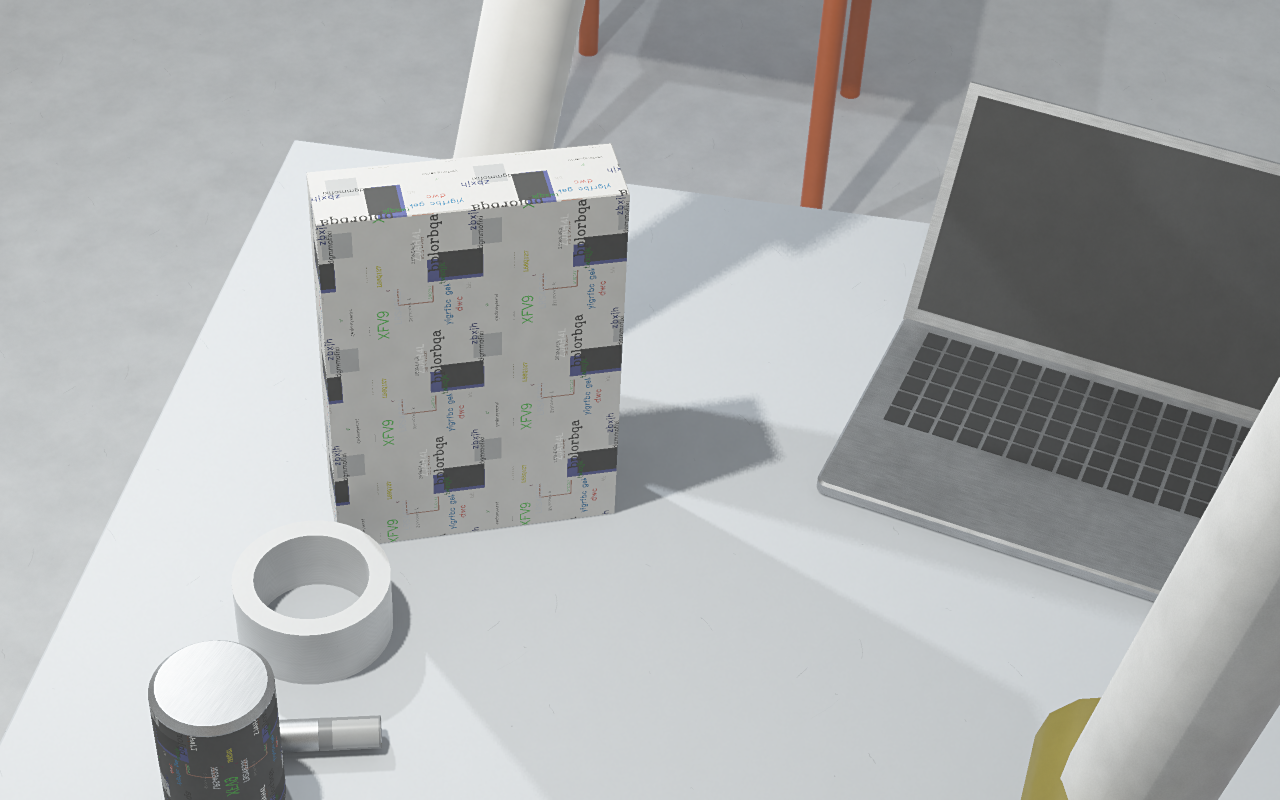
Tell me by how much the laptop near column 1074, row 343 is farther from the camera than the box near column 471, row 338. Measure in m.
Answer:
The laptop near column 1074, row 343 is farther from the camera than the box near column 471, row 338 by 0.26 m.
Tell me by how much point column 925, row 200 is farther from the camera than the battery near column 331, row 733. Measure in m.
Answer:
Point column 925, row 200 is farther from the camera than the battery near column 331, row 733 by 1.52 m.
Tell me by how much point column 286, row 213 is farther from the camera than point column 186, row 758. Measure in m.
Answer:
Point column 286, row 213 is farther from the camera than point column 186, row 758 by 0.53 m.
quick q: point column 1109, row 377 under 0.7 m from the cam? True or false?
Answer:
false
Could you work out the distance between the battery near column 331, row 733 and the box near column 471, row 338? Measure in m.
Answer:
The distance separating the battery near column 331, row 733 and the box near column 471, row 338 is roughly 0.27 m.
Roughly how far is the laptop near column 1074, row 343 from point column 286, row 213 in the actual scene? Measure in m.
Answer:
Measured in 3D, the distance from the laptop near column 1074, row 343 to point column 286, row 213 is 0.65 m.
